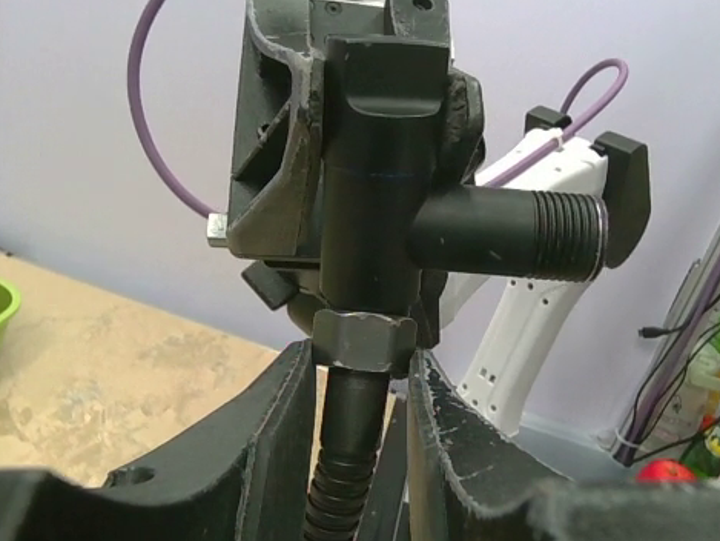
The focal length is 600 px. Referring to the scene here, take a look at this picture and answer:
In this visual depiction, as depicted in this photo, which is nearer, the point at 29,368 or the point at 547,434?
the point at 29,368

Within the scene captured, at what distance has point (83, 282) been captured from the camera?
2.991 ft

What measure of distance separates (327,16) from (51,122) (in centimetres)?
82.6

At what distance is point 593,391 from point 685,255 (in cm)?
23.2

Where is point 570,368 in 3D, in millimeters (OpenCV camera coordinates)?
(302, 140, 845)

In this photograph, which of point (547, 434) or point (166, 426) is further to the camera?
point (547, 434)

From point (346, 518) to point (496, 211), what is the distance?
0.078m

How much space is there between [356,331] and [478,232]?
3.5 cm

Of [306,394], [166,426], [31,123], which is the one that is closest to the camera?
[306,394]

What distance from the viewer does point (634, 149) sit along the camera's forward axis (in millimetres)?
405

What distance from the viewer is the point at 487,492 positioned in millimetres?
67

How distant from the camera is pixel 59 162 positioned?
0.922 m

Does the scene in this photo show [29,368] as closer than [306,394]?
No

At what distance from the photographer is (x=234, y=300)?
0.934 meters

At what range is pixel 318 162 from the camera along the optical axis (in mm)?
130

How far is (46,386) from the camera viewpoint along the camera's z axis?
0.693 metres

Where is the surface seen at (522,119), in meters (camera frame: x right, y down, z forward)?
(0.205, -0.190, 0.740)

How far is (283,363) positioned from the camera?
0.423 ft

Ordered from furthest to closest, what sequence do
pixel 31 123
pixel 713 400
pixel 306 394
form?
pixel 31 123 > pixel 713 400 > pixel 306 394

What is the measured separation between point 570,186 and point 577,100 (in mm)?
371

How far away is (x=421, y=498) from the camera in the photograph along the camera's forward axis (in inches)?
3.24

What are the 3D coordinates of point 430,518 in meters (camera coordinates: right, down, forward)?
(0.008, 0.027, 0.066)

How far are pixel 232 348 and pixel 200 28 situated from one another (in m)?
0.436
